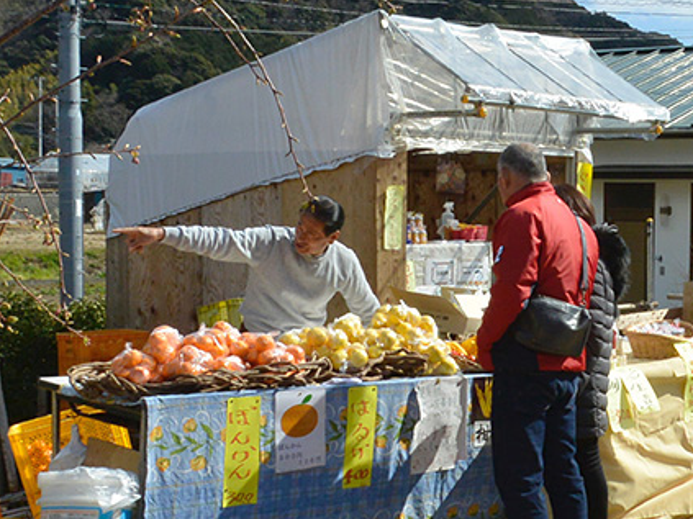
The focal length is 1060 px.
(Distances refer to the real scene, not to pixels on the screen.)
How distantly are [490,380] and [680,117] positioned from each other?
1207 cm

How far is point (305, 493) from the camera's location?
4.96 m

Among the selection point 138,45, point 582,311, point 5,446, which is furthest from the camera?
point 5,446

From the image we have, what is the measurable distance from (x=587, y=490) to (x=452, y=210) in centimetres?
685

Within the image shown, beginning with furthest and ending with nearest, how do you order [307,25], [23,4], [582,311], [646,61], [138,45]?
1. [307,25]
2. [23,4]
3. [646,61]
4. [582,311]
5. [138,45]

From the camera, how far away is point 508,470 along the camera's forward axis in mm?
4536

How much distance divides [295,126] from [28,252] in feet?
101

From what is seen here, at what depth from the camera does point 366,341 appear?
5.52 m

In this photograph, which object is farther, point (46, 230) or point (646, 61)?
point (646, 61)

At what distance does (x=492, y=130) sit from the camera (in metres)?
9.75

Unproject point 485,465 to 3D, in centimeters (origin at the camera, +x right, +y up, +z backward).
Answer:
(74, -109, -556)

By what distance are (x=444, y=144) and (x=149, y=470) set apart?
5179 mm

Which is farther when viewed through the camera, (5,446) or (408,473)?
(5,446)

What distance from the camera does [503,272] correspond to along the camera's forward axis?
448 cm

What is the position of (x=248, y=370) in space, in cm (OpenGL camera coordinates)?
(-45, -51, -490)

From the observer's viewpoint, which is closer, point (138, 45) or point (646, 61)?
point (138, 45)

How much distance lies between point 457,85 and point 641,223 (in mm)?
9432

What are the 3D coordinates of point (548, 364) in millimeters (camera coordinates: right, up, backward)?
(858, -446, -4476)

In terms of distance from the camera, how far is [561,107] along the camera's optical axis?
28.7ft

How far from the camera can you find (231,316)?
8.96m

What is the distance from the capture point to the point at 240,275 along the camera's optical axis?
9.68 metres

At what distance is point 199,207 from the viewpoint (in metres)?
10.2

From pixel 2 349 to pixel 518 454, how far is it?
5088 millimetres
